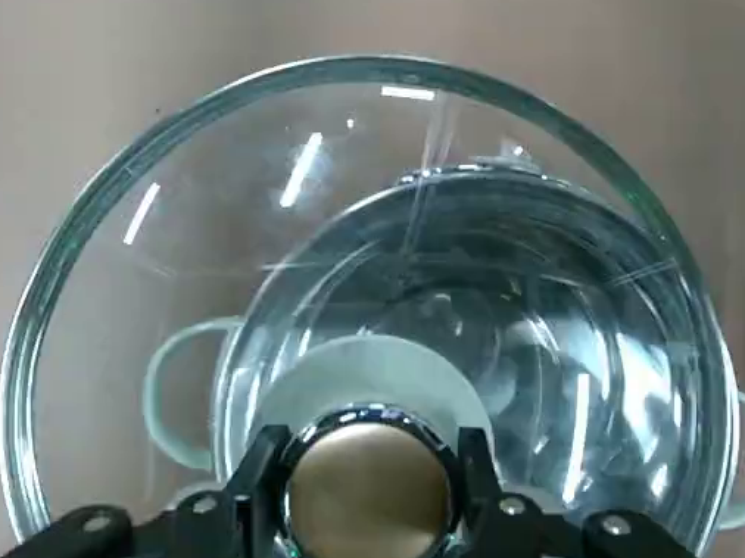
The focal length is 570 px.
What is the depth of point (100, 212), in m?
0.19
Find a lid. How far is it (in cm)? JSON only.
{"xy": [411, 199], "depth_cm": 22.0}
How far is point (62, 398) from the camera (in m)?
0.33
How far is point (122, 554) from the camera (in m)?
0.10
